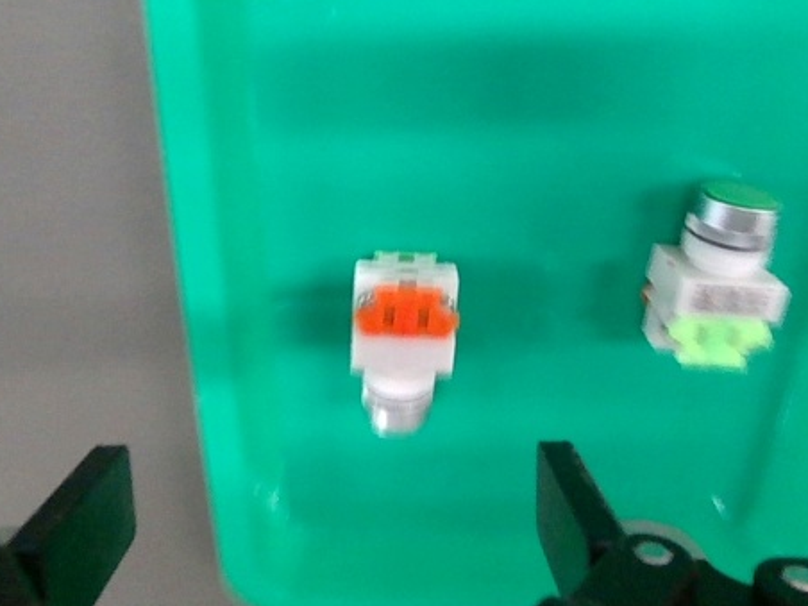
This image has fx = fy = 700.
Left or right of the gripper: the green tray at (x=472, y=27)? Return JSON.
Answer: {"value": "right"}
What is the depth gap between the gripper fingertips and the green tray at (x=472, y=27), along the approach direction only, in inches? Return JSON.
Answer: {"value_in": 3.0}
